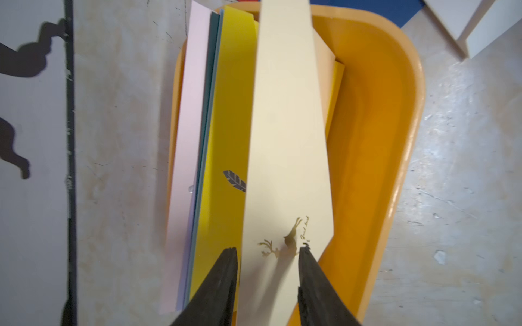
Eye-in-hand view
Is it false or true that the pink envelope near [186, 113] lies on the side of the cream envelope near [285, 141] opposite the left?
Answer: false
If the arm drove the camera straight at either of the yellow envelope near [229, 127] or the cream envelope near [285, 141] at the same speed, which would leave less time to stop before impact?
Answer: the cream envelope
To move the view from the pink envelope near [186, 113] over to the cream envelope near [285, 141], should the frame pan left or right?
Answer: right
